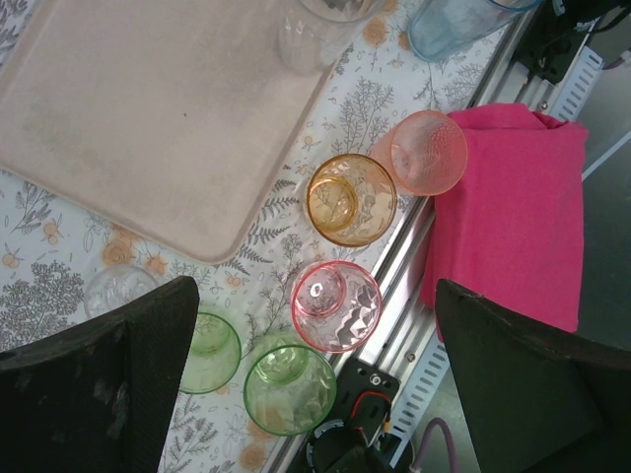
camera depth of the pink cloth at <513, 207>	42 centimeters
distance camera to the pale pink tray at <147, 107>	39 centimeters
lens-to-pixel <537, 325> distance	9 centimeters
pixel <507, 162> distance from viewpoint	41 centimeters
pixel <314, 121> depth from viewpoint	42 centimeters
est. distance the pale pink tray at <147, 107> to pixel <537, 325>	40 centimeters
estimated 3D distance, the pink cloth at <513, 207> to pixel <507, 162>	5 centimeters
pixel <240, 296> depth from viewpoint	42 centimeters
